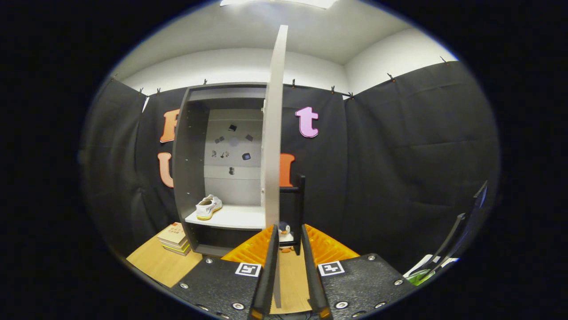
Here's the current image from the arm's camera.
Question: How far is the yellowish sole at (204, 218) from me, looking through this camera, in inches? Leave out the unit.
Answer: 16.5

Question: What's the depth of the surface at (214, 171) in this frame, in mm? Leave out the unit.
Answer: 633

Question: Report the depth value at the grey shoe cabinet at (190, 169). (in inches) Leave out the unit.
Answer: 18.8

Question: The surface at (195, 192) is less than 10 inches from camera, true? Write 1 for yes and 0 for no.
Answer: 0

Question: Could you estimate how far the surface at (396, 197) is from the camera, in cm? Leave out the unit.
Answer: 76.8

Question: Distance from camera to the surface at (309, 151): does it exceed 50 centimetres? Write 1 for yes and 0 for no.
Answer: 1

